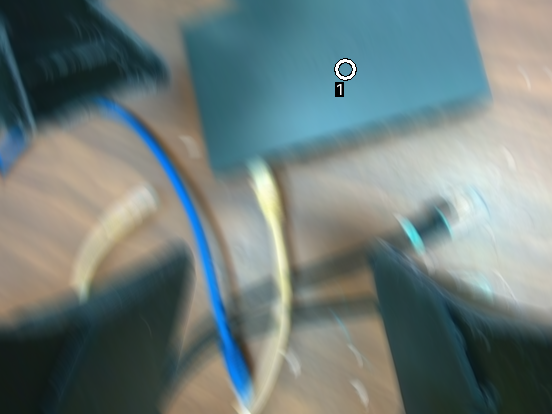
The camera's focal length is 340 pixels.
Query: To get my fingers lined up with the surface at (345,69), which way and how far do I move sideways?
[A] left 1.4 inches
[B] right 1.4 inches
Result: B
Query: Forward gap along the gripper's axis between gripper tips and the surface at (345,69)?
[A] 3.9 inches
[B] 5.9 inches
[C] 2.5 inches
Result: A
